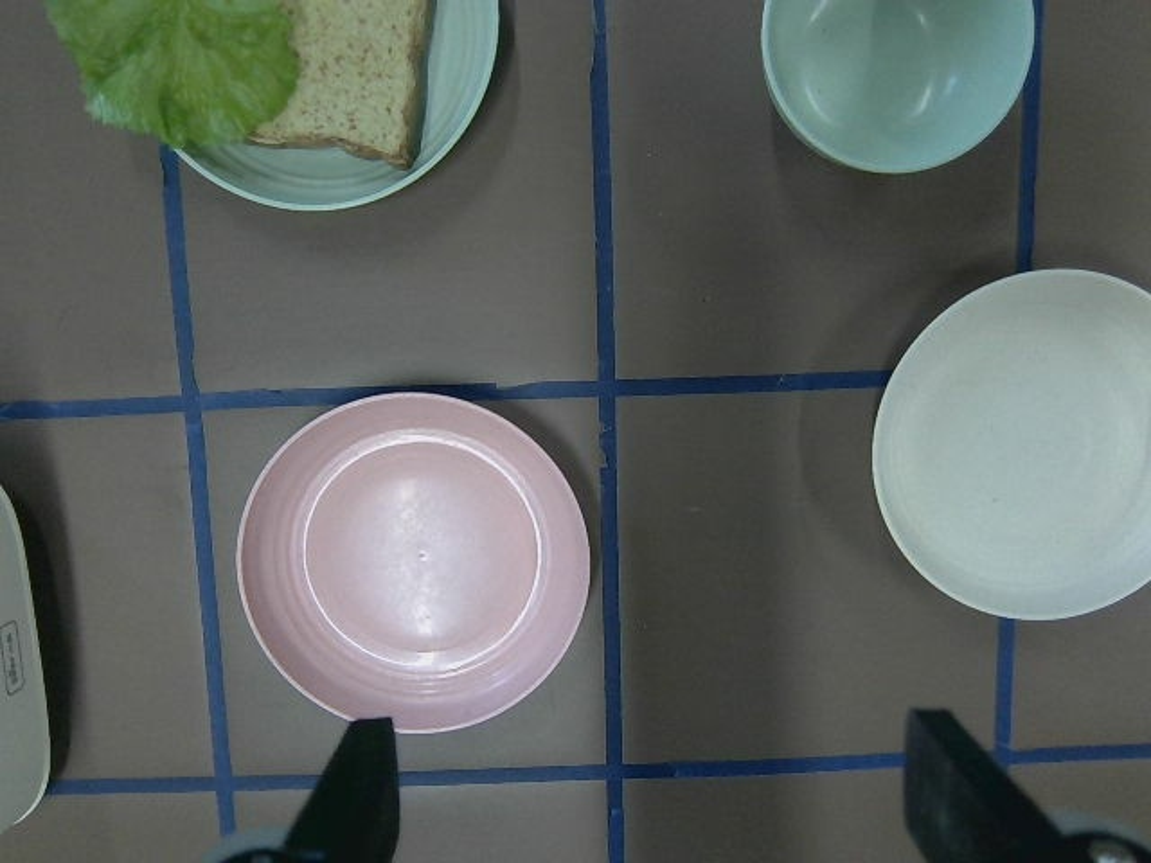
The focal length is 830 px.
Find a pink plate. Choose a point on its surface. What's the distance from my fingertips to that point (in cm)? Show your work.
Where the fingertips would meet: pixel (644, 733), depth ~ 16.0 cm
Pink plate: pixel (414, 556), depth ~ 50.0 cm
Forward = object depth - fingertip depth = 50.0 - 16.0 = 34.0 cm
Right of the fingertips ~ -11.3 cm
Down from the fingertips ~ 1.8 cm
Distance = sqrt(forward**2 + right**2 + down**2) = sqrt(34.0**2 + (-11.3)**2 + 1.8**2) = 35.9 cm
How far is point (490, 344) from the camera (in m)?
0.484
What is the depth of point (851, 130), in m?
0.457
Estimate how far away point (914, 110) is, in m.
0.456
